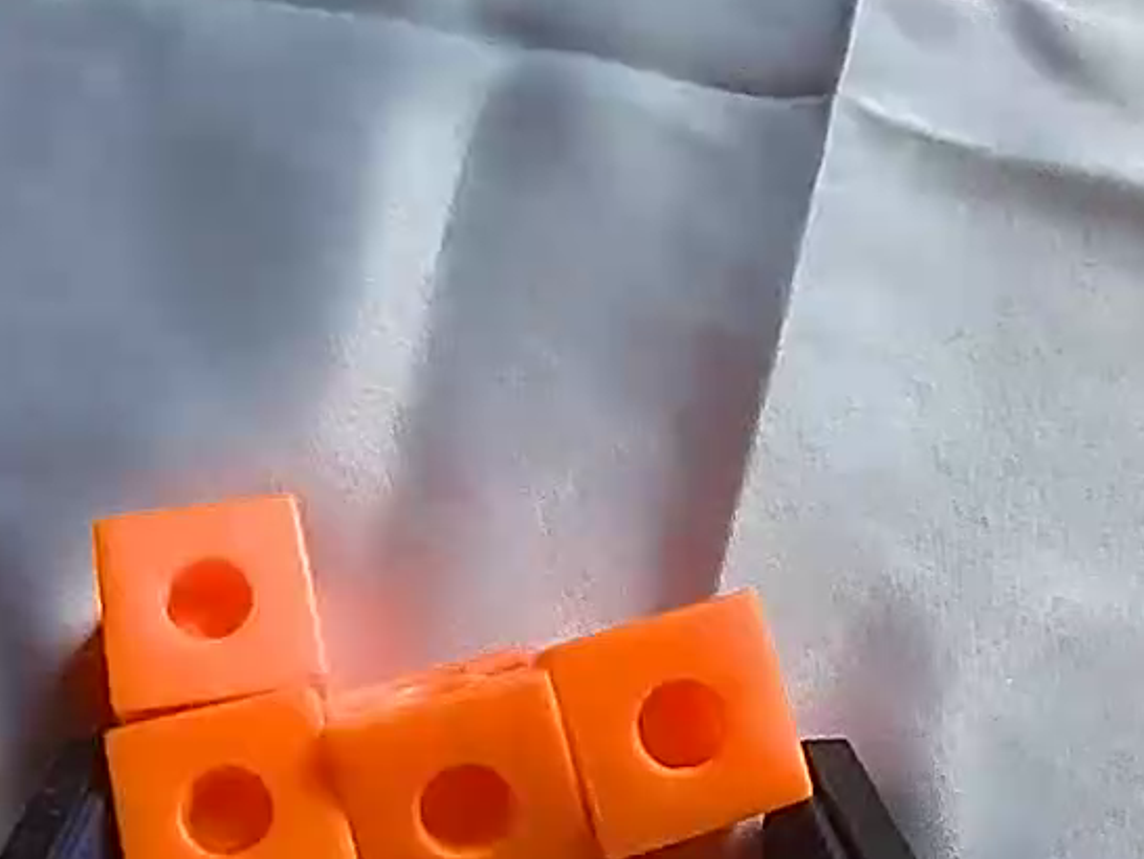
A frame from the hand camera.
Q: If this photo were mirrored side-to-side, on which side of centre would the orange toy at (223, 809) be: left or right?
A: right
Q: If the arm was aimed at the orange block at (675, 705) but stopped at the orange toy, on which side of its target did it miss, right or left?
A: left
